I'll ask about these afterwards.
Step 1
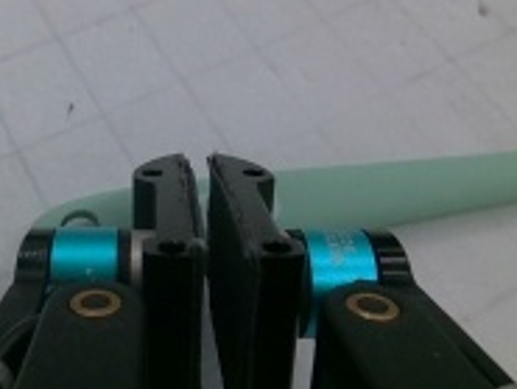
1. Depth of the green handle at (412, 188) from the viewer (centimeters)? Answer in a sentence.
I'd estimate 13.0 centimetres.
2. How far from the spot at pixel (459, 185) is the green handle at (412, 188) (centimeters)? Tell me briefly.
Around 1.0 centimetres.
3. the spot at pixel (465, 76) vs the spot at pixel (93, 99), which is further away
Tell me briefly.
Farther: the spot at pixel (465, 76)
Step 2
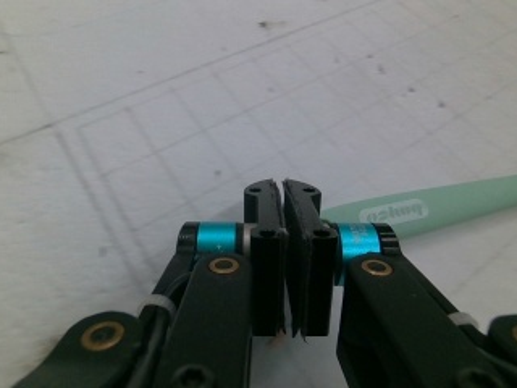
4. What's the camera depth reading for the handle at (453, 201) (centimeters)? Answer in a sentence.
The handle at (453, 201) sits about 12.9 centimetres away.
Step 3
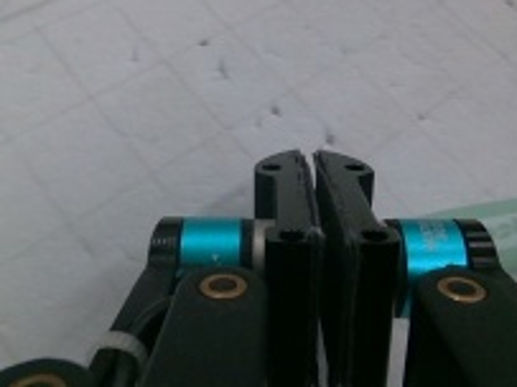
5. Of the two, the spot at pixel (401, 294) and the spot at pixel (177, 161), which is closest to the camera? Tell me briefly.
Looks like the spot at pixel (401, 294).
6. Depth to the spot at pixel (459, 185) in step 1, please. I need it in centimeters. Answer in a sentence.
I'd estimate 13.3 centimetres.
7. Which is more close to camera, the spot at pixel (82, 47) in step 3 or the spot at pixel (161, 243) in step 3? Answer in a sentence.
The spot at pixel (161, 243) in step 3 is closer to the camera.
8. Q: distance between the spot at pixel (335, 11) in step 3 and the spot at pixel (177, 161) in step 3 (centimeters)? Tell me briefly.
About 6.4 centimetres apart.
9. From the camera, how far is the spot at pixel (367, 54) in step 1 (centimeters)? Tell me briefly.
About 14.8 centimetres.
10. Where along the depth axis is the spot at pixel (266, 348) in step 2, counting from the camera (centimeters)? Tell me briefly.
Roughly 9.7 centimetres from the viewpoint.
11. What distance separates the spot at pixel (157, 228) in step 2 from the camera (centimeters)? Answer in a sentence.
The spot at pixel (157, 228) in step 2 sits about 11.1 centimetres away.
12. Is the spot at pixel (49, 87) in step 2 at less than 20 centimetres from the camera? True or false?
true
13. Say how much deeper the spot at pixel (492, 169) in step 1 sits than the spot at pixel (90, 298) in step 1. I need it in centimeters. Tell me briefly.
7.0 centimetres more distance.
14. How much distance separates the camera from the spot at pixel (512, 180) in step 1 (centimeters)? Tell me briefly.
Approximately 13.7 centimetres.
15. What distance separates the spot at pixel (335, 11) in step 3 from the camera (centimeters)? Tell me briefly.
About 14.8 centimetres.
